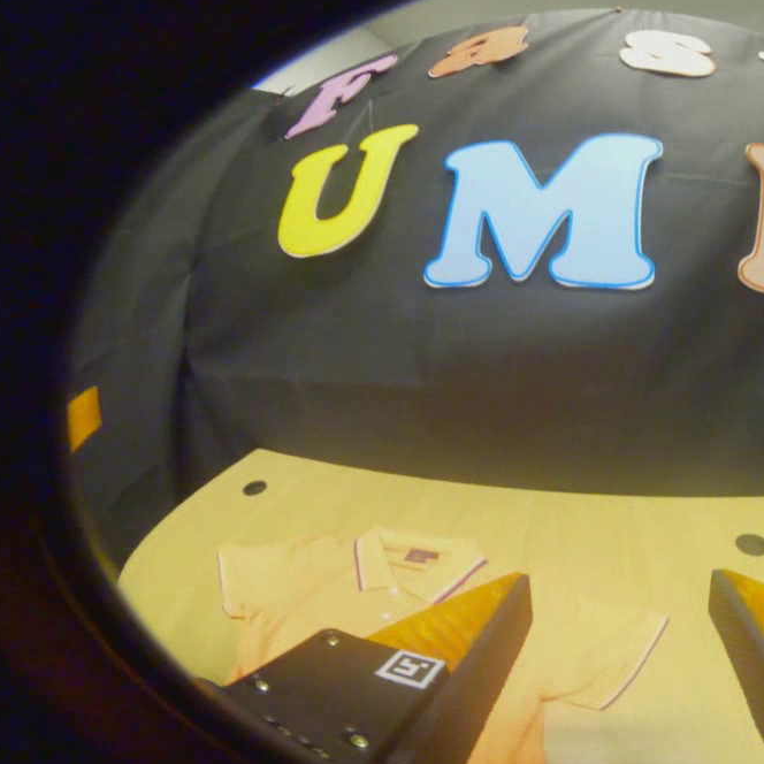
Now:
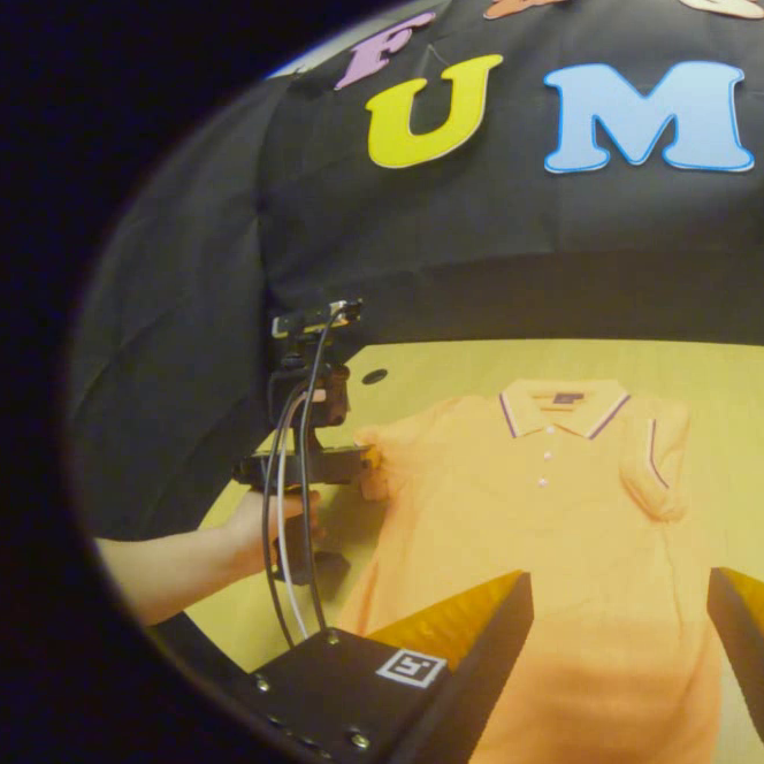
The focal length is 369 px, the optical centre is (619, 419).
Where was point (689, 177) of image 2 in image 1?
[576, 297]
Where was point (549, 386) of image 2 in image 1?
[405, 539]
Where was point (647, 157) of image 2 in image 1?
[531, 270]
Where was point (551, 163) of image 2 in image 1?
[430, 274]
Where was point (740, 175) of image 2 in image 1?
[635, 294]
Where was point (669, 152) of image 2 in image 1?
[556, 263]
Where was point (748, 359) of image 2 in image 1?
[632, 514]
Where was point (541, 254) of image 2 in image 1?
[412, 383]
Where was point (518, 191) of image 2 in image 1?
[395, 306]
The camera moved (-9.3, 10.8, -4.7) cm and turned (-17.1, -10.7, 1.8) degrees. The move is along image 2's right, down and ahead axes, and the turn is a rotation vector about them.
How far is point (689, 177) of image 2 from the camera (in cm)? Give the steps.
Same point in image 1: (576, 297)
Lens distortion: too large to triangulate
Estimated depth ~ 45.6 cm
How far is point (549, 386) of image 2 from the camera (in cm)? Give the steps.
Same point in image 1: (405, 539)
Lens distortion: too large to triangulate
Estimated depth ~ 48.5 cm
